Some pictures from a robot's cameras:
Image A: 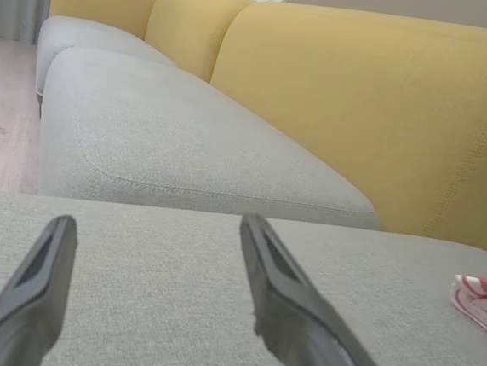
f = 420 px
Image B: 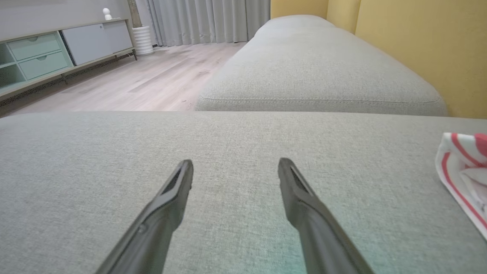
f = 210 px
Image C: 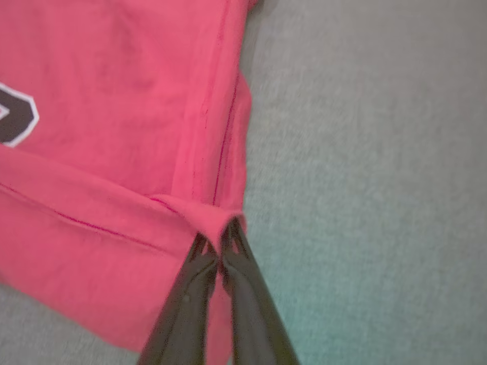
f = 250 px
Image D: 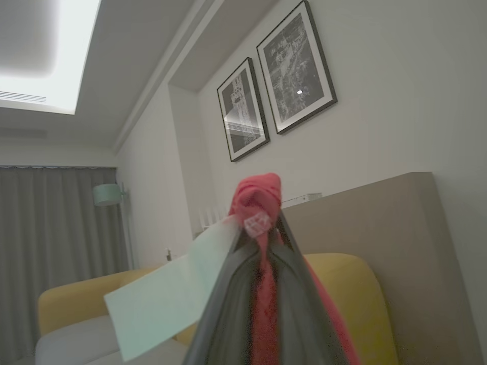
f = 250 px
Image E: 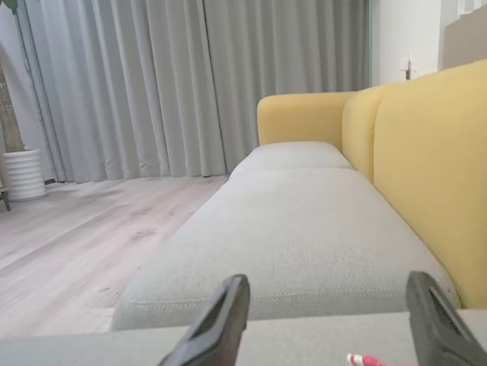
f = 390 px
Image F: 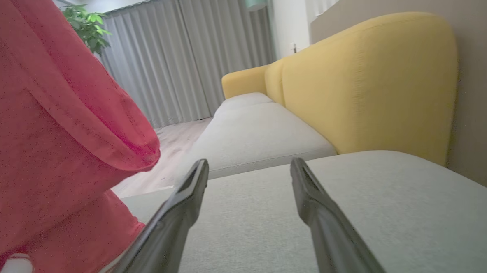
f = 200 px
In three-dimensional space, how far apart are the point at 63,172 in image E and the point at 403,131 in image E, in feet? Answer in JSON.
{"value_ft": 12.1}
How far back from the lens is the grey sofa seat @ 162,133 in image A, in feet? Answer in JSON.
{"value_ft": 2.2}
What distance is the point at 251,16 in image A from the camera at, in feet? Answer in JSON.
{"value_ft": 4.9}
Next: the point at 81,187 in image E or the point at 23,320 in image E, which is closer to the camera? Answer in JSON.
{"value": "point at 23,320 in image E"}
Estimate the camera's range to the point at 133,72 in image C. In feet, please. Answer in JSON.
{"value_ft": 0.5}
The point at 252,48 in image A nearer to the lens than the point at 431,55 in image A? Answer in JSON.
{"value": false}
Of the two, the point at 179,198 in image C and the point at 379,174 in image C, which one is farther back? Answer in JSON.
{"value": "point at 379,174 in image C"}
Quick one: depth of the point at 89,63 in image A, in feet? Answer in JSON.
{"value_ft": 3.6}
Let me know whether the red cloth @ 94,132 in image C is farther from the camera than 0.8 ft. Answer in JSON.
{"value": false}
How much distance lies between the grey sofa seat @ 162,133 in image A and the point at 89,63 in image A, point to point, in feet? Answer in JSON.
{"value_ft": 1.9}
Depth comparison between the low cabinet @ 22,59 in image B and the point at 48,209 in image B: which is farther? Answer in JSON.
{"value": "low cabinet @ 22,59 in image B"}
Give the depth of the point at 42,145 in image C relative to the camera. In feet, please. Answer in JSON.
{"value_ft": 0.4}
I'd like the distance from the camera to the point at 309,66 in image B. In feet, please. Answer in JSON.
{"value_ft": 1.7}
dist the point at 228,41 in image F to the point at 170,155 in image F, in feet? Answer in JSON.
{"value_ft": 7.8}
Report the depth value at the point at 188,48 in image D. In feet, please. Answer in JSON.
{"value_ft": 6.0}
